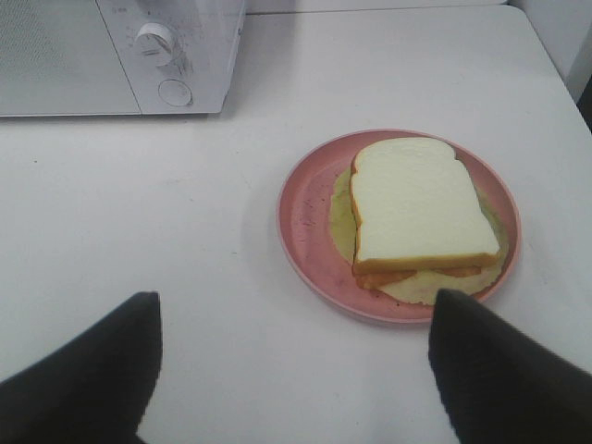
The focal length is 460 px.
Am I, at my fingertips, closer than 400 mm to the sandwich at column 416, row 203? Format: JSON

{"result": true}

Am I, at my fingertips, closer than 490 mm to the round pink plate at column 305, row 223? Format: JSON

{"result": true}

